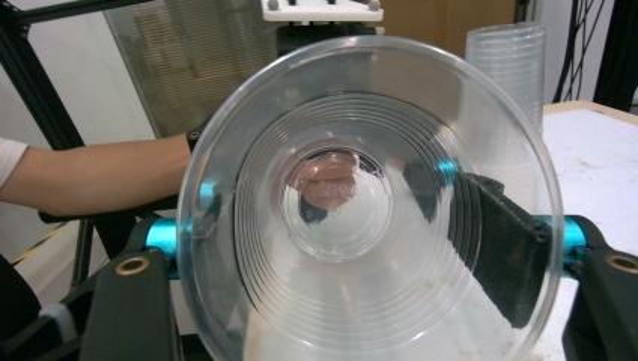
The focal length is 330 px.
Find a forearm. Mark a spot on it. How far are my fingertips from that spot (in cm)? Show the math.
Where the fingertips would meet: pixel (344, 199), depth ≈ 11.2 cm
Forearm: pixel (109, 176), depth ≈ 38.1 cm
Forward = object depth - fingertip depth = 38.1 - 11.2 = 26.9 cm
Right of the fingertips ≈ -25.4 cm
Down from the fingertips ≈ -1.0 cm
Straight-line distance = √(forward² + right² + down²) = √(26.9² + (-25.4)² + (-1.0)²) = 37.0 cm
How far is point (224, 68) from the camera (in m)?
2.080
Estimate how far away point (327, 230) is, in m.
0.119
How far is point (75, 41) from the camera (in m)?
1.763
